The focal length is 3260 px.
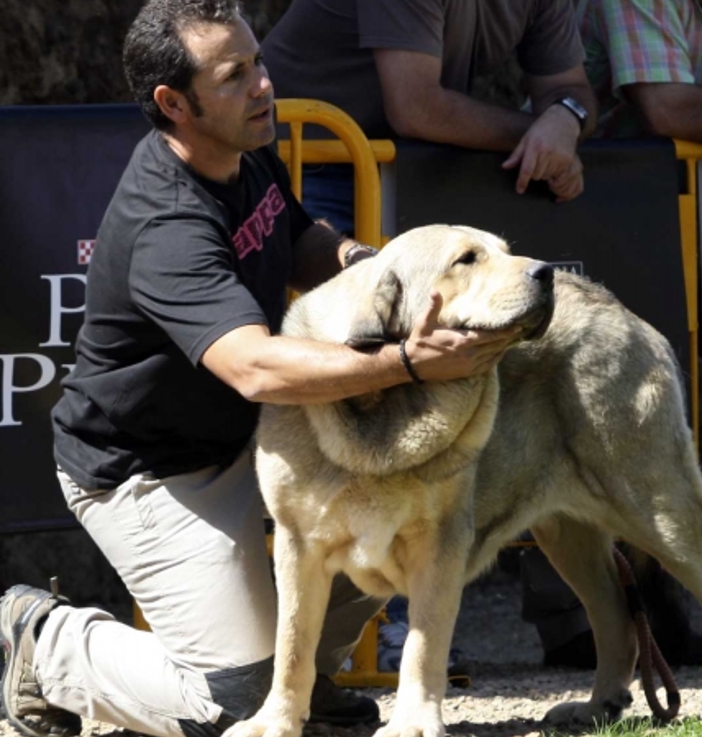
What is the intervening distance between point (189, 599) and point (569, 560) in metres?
1.32

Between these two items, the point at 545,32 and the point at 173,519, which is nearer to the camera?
the point at 173,519

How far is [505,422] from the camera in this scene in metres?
9.69

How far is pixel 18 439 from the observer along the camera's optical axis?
11.4 metres

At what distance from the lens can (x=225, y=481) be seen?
33.3 ft

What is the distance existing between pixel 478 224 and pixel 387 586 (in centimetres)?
278

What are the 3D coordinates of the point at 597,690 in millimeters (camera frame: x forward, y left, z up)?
(10300, -781, -1017)

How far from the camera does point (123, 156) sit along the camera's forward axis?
1145cm

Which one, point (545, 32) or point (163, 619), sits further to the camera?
point (545, 32)

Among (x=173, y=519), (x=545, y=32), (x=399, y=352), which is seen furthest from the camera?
(x=545, y=32)

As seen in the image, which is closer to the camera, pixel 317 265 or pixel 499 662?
pixel 317 265

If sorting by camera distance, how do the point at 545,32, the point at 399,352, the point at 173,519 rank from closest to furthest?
the point at 399,352
the point at 173,519
the point at 545,32

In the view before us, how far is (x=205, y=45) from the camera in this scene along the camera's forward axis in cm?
947

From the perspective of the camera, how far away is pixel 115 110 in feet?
37.6

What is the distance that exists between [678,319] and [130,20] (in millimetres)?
4569

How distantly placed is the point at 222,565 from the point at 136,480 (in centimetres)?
39

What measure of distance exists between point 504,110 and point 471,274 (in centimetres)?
379

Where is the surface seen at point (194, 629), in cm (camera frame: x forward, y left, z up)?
(1000, 48, -80)

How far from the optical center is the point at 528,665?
12955 millimetres

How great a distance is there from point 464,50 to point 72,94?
149 inches

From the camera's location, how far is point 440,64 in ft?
39.1

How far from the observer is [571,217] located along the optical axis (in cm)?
1214

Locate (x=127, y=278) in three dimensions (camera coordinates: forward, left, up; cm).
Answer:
(957, 66, 26)
